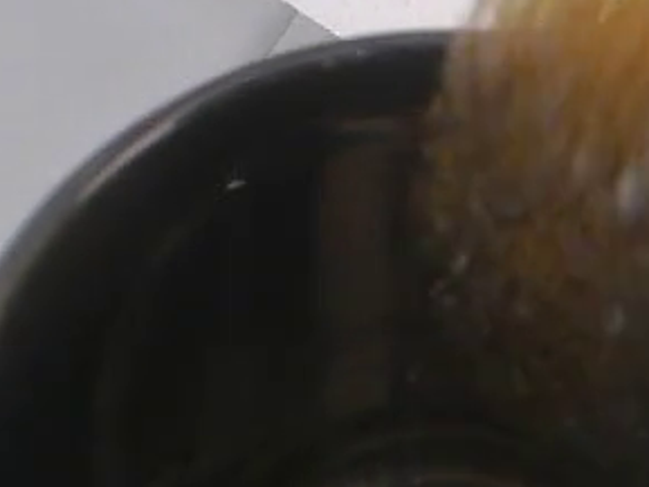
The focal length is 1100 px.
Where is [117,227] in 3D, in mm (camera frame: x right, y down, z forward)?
(-17, -1, 95)

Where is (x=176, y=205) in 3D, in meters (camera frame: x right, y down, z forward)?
(-0.013, -0.003, 0.099)

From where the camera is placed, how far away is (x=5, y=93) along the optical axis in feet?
3.12

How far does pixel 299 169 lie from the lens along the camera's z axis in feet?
0.33

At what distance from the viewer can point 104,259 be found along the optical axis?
0.10m

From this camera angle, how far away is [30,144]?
947mm

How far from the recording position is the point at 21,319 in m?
0.09

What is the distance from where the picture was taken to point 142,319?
10.1cm

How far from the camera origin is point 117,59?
0.96m

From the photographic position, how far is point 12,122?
94.8cm

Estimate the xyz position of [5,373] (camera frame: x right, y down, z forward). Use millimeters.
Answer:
(-24, 9, 88)

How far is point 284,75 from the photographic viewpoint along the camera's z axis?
96mm
